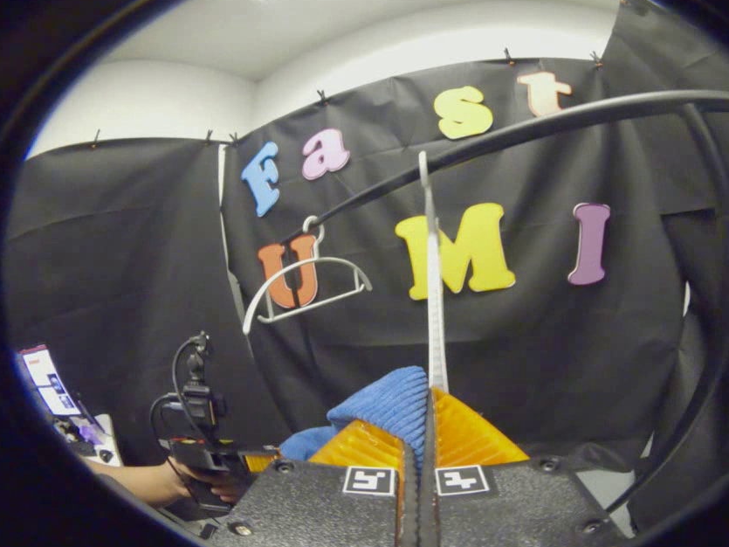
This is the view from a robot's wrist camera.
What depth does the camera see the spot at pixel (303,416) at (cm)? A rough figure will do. 104 centimetres.
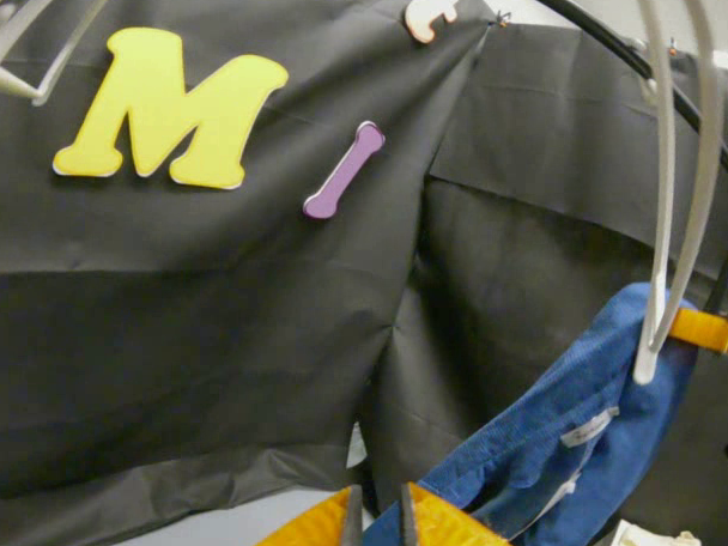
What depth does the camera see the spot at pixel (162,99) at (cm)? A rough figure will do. 48 centimetres.
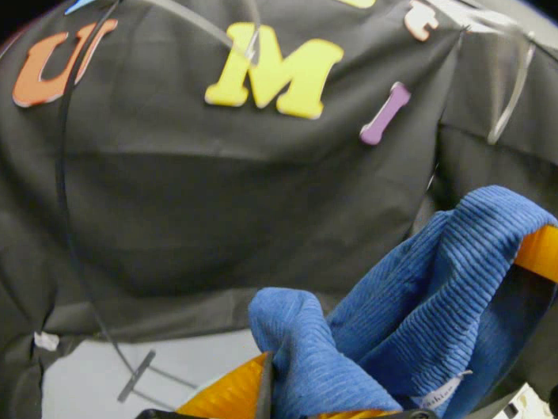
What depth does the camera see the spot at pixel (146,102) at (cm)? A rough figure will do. 51 centimetres.
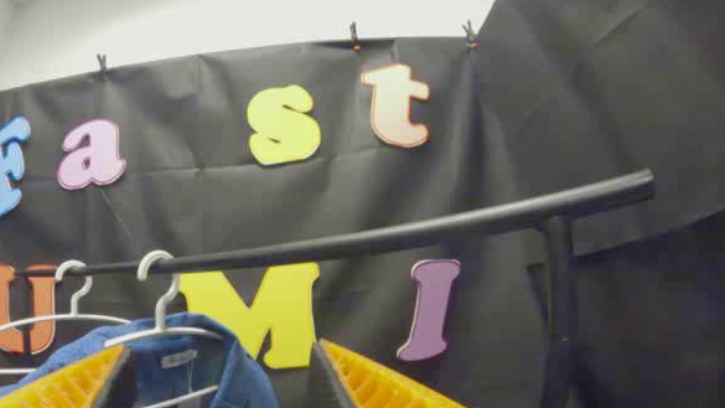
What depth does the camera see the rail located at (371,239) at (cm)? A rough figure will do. 26 centimetres.
